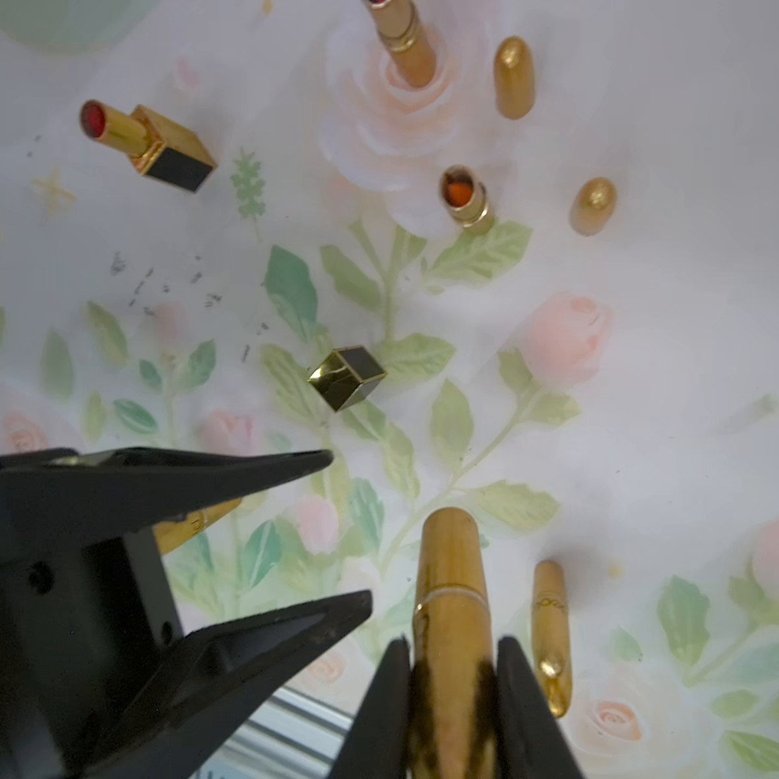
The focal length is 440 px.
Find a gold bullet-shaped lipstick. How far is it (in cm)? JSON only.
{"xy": [452, 739], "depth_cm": 7.3}
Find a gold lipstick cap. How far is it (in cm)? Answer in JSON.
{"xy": [512, 63], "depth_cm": 18.5}
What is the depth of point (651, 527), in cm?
24.7
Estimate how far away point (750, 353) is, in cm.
22.1
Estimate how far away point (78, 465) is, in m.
0.12
